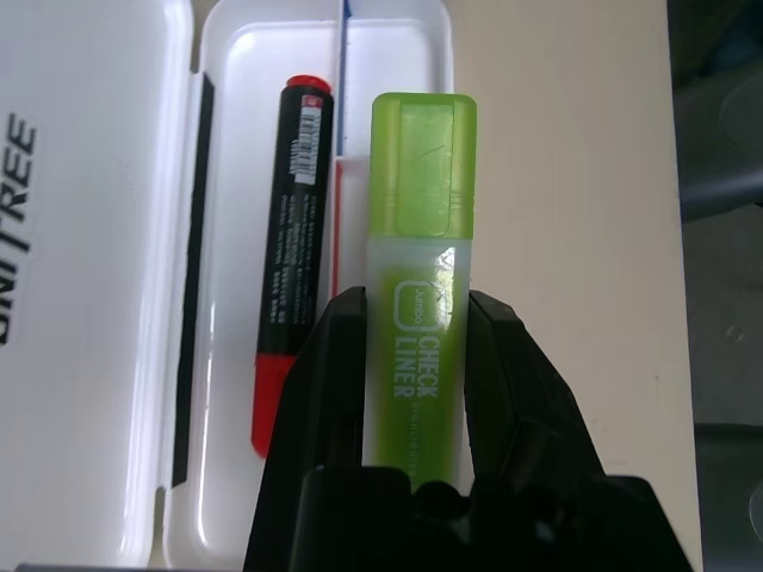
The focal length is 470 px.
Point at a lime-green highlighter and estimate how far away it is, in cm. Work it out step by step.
Position in the image: (422, 131)
Opposite edges: (366, 289), (467, 292)
Span in the image = sqrt((467 - 366)^2 + (292 - 289)^2) = 101 px
True span ≈ 2.3 cm
Depth = focal length * true span / span in the image = 470 * 2.3 / 101 = 10.7 cm
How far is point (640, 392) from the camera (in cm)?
14.7
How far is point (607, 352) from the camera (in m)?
0.15
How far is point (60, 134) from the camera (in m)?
0.12
